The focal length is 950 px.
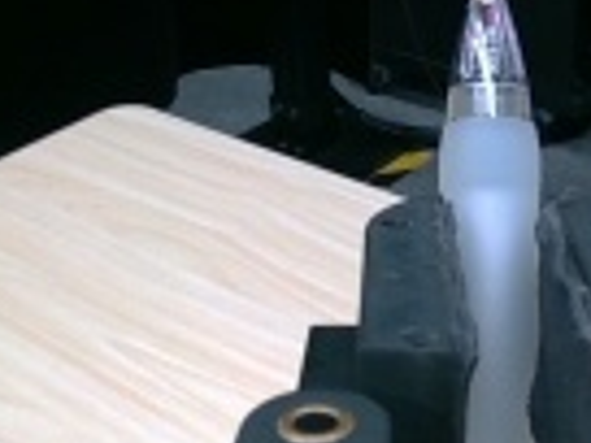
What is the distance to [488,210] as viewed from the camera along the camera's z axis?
0.104m

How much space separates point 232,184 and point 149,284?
0.102 m

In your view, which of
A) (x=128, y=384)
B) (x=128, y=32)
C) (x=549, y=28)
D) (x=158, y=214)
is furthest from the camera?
(x=549, y=28)

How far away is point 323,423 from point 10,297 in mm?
447

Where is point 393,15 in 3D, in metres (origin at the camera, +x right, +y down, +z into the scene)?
(0.190, -0.395, 1.794)

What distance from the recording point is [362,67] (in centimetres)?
187.5

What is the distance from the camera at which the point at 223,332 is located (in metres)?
0.456

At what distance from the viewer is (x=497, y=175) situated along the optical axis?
10.6 cm

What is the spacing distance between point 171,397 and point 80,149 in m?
0.250

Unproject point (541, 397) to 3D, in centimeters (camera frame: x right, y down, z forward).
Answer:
(2.4, 1.7, 9.0)

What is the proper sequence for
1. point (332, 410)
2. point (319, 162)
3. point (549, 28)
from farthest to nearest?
point (319, 162) → point (549, 28) → point (332, 410)

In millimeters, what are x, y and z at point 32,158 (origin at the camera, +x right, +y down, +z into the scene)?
(-163, -40, 621)

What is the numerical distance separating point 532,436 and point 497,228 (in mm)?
23

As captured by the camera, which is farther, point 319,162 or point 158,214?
point 319,162

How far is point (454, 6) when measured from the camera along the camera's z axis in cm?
172.2

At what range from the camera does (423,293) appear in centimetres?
8.3

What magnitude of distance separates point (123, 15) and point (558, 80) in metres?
0.777

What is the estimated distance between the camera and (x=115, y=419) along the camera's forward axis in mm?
415

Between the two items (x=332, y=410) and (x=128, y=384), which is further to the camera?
(x=128, y=384)

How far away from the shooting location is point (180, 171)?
23.24 inches

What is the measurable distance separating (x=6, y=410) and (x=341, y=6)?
4.905 ft

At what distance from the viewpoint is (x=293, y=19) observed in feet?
5.628

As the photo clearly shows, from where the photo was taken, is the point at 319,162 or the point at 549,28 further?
the point at 319,162
